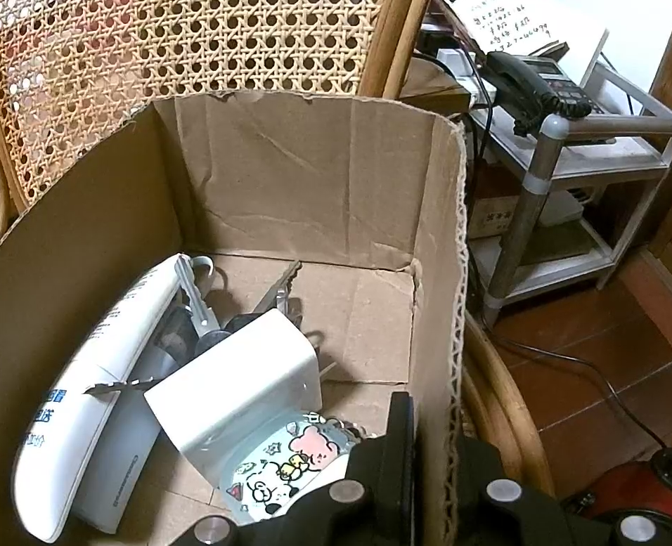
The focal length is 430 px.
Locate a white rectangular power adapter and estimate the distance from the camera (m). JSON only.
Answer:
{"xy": [235, 384], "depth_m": 0.150}

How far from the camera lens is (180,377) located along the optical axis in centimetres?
15.0

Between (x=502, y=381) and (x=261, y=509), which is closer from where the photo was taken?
(x=261, y=509)

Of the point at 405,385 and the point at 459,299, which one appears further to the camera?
the point at 405,385

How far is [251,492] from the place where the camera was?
142 mm

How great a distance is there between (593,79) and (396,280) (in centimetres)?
78.1

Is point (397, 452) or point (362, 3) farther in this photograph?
point (362, 3)

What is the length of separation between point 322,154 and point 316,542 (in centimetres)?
18.0

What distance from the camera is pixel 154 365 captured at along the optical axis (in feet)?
0.570

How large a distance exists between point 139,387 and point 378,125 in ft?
0.500

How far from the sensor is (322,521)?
6.9 centimetres

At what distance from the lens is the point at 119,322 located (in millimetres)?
168

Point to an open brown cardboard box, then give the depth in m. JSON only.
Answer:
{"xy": [311, 180], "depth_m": 0.222}

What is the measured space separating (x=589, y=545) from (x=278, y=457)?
0.116 meters

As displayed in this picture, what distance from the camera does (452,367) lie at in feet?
0.301

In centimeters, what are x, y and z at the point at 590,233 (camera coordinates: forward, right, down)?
(79.8, 53.0, -9.0)

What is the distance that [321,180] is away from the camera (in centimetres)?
22.1

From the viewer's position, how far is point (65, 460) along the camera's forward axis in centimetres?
12.3

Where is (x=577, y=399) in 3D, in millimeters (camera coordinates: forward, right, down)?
(684, 439, 235)
